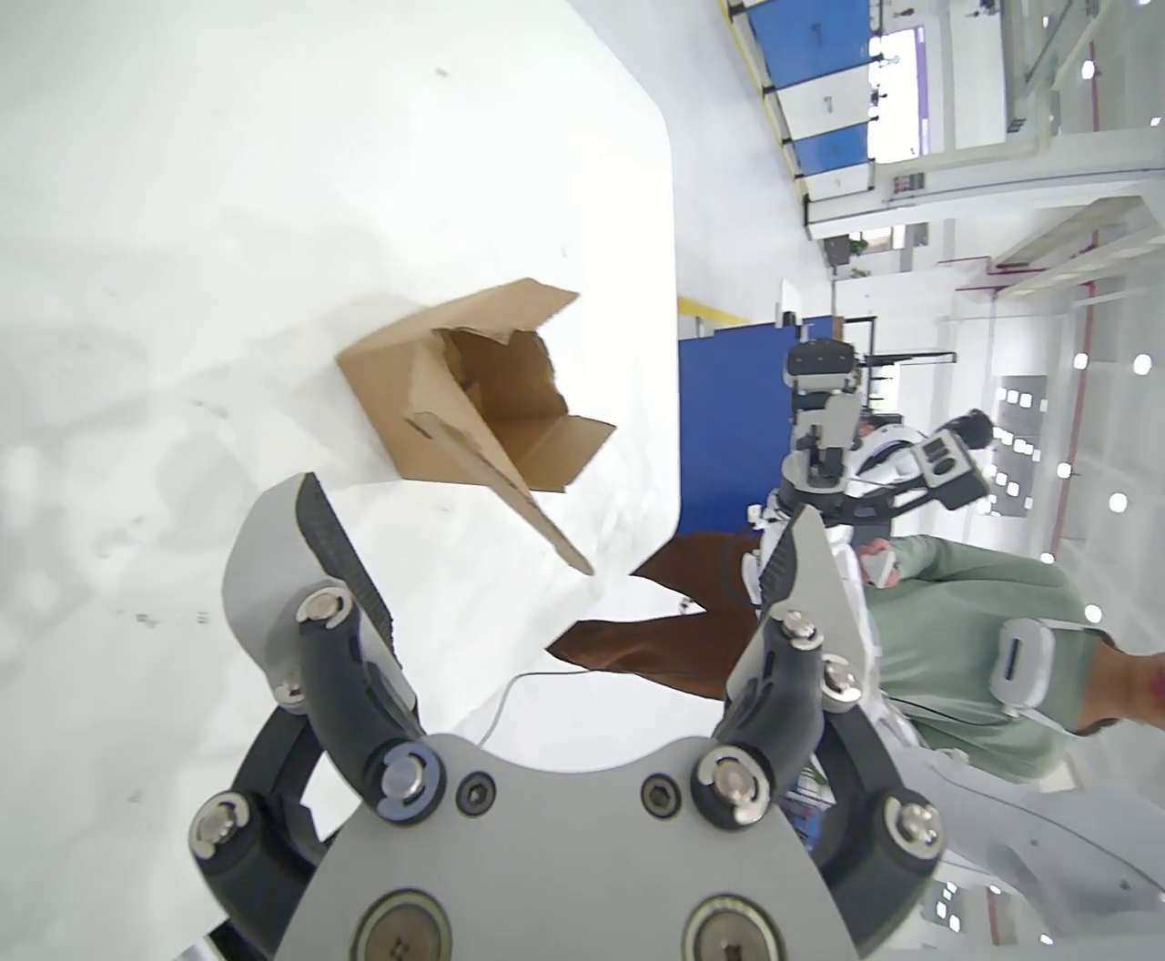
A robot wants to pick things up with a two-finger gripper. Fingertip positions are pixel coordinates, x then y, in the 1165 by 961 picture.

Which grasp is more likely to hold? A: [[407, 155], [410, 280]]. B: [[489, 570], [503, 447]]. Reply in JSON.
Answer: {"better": "B", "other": "misses"}

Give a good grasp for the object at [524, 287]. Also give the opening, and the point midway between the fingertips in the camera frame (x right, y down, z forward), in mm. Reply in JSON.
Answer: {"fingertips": [[462, 284], [488, 369]], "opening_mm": 40, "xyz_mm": [-44, -79, 210]}

